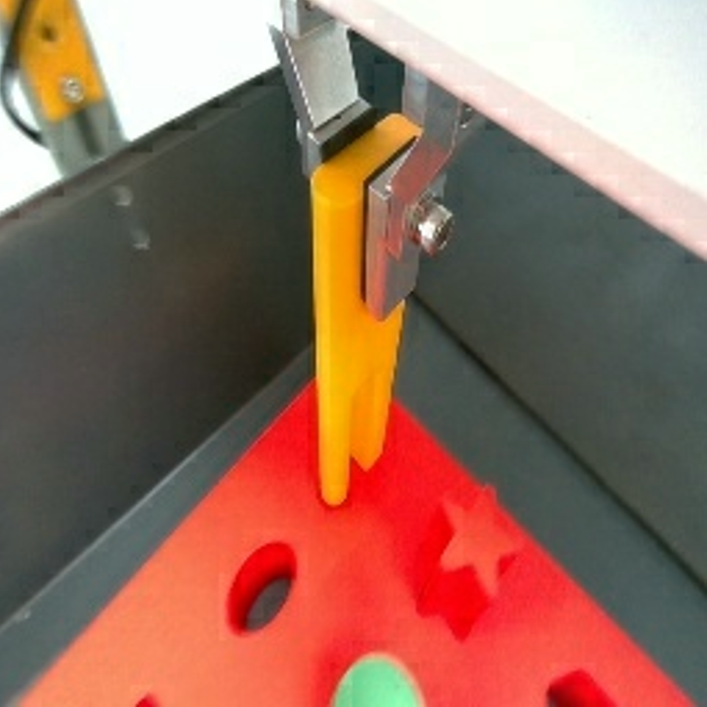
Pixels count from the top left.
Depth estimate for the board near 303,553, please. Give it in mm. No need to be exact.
221 mm.

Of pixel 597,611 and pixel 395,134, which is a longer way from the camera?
Pixel 597,611.

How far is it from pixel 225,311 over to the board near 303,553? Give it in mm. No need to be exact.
128 mm.

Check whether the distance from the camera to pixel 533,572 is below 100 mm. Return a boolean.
False

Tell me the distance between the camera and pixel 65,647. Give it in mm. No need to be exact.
239 mm.

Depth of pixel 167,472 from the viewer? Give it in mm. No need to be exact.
287 mm.

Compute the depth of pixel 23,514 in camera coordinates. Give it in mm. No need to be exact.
232 mm.

